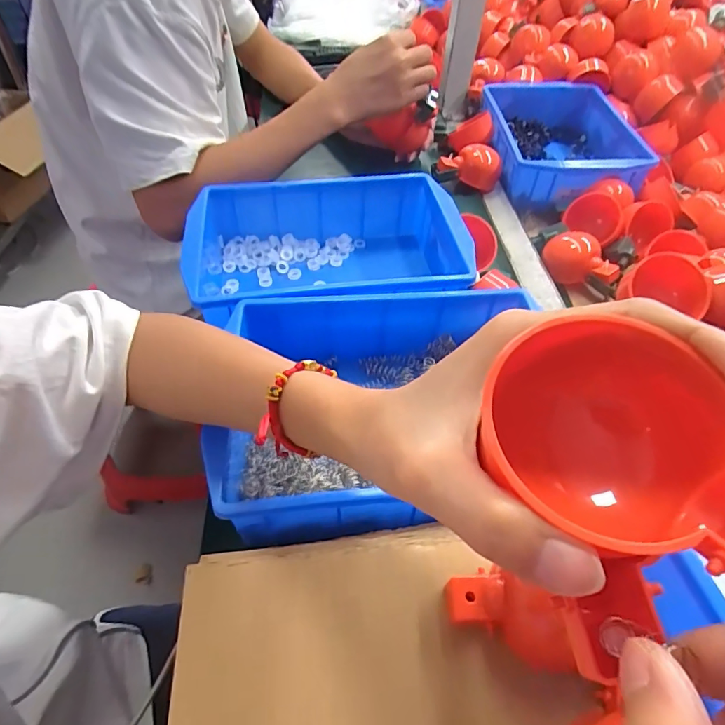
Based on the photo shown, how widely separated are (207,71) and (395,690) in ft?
1.968

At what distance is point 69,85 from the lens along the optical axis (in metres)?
0.494

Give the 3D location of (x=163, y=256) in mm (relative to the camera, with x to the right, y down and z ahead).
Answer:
(-276, -147, 651)

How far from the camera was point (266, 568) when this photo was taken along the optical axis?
254mm

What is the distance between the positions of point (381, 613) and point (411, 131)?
0.597 meters

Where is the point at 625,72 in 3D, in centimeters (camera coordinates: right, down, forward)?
(40.6, -44.8, 72.8)

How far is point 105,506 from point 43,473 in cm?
91.1

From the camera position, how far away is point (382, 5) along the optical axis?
1.075m

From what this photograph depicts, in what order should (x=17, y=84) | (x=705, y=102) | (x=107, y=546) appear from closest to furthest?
(x=705, y=102) < (x=107, y=546) < (x=17, y=84)

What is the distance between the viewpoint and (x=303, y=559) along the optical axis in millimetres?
257

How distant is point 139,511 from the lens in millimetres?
1069

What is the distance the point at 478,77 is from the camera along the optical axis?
792 mm

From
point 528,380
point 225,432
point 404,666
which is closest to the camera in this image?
point 528,380

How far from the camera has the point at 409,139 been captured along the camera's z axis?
0.651m

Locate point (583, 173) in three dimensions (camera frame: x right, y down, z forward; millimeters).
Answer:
(275, -235, 586)

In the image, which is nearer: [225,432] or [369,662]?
[369,662]

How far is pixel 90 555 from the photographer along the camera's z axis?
102.6cm

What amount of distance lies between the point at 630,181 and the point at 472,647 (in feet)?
1.951

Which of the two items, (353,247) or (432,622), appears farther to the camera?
(353,247)

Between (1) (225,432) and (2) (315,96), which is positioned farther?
(2) (315,96)

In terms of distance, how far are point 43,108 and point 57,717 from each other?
62.3 centimetres

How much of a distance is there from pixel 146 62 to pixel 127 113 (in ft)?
0.178

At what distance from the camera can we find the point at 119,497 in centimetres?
102.7
